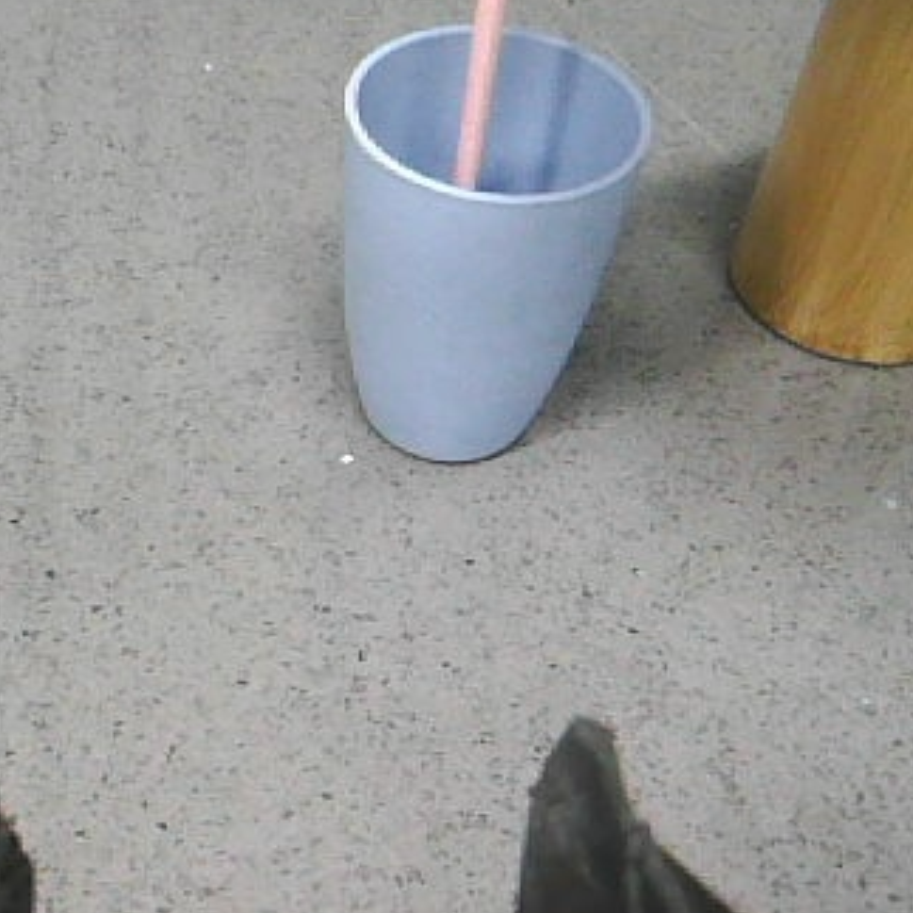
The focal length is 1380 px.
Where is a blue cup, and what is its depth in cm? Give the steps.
Location: (473, 286)
Endpoints: (498, 77), (498, 450)
Span in pixels = 450 - 77 = 373 px
Physical span: about 10.4 cm
Distance from the camera = focal length * physical span / span in pixels = 1380 * 10.4 / 373 = 38.5 cm
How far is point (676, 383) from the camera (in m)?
0.447
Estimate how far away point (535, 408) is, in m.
0.410
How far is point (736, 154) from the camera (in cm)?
52.9
